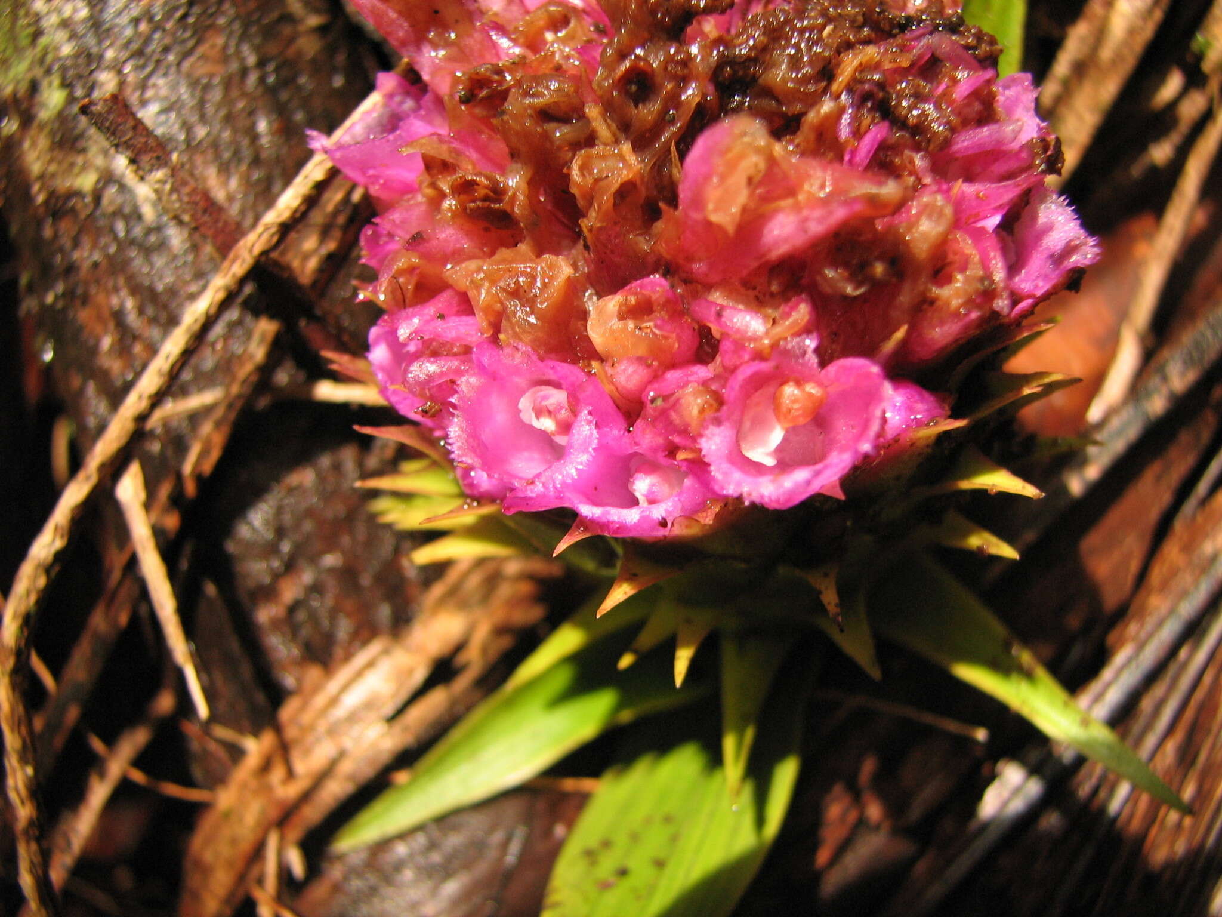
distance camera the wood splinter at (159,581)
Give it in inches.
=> 3.3 inches
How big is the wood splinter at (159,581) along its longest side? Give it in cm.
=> 1.9 centimeters
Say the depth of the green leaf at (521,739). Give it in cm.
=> 7.9 centimeters
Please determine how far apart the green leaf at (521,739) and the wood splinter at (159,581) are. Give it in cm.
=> 2.9 centimeters
